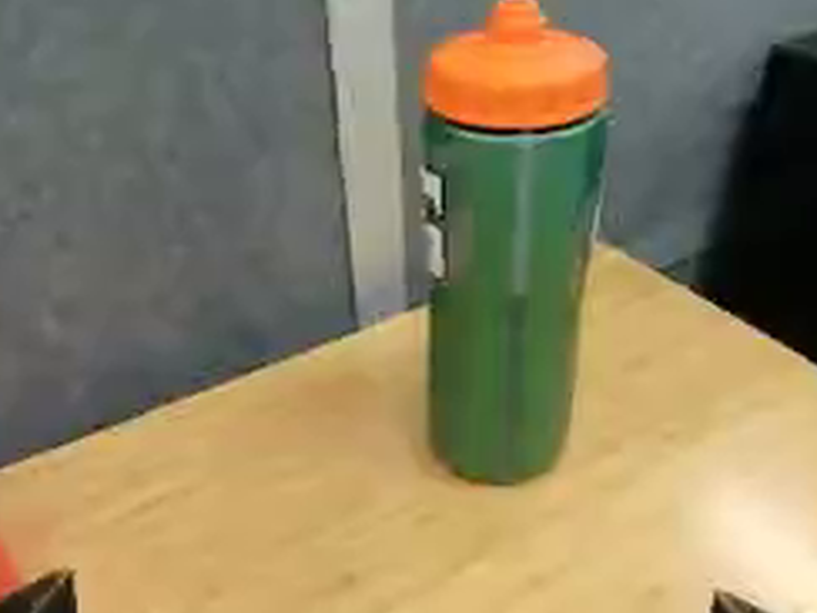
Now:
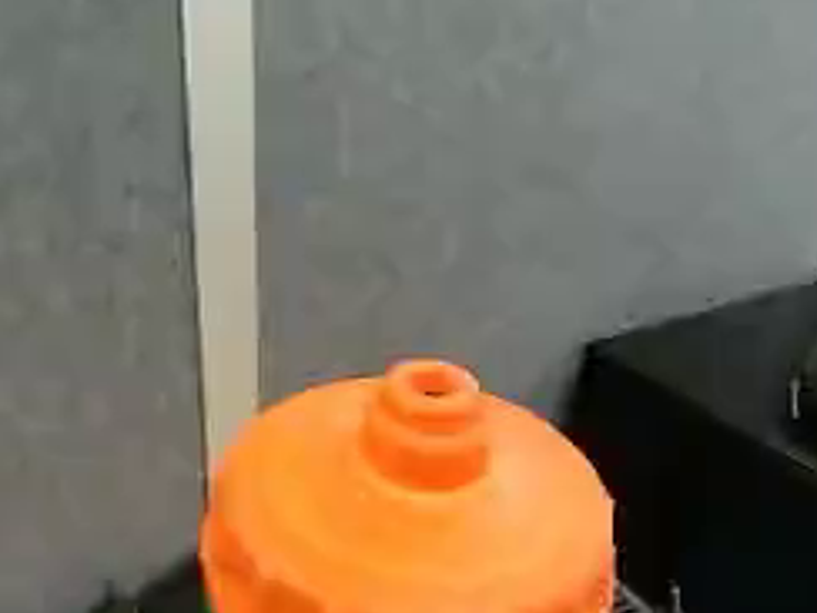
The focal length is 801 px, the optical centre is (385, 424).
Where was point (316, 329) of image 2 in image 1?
[457, 12]
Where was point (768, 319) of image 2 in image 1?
out of view
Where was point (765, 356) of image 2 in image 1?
out of view
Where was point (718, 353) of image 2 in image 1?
out of view
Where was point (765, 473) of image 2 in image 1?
out of view
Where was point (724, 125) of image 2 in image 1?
out of view
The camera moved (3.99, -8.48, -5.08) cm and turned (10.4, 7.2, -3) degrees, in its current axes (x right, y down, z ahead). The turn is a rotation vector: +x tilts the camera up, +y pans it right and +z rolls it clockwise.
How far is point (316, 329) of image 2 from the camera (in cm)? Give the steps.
Match in image 1: (457, 12)
Lens distortion: small
Corrected for the turn = (457, 12) rotated by (-10.4, -7.2, 3) degrees = (371, 185)
Shift in y = 185 − 329 = -144 px
Pixels from centre = 185 − 424 = -239 px
Depth = (focal length × move down − pixels from centre × move ahead) ÷ shift = (801 × (-8.48) − (-239) × (-5.08)) ÷ (-144) = (-6792.48 − 1214.12) ÷ (-144) = -8006.6 ÷ (-144) = 55.6 cm
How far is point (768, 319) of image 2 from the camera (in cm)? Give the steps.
Match in image 1: out of view, so can't triangulate
Depth by eye ≈ 79.8 cm
